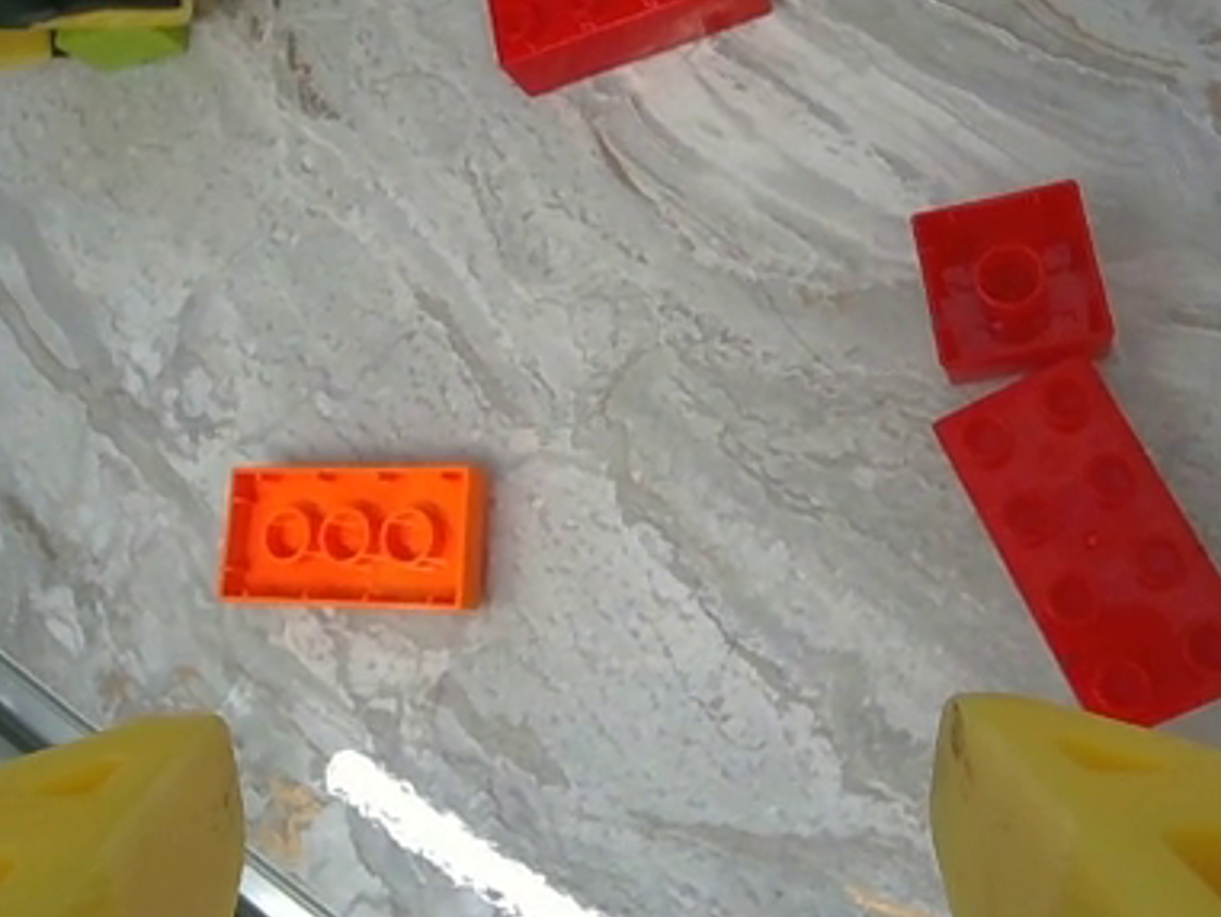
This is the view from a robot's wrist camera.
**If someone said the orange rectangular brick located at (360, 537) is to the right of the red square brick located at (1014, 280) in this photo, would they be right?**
No.

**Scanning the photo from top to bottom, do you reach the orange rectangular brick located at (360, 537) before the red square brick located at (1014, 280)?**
No.

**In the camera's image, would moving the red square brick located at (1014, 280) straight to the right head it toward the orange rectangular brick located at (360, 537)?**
No.

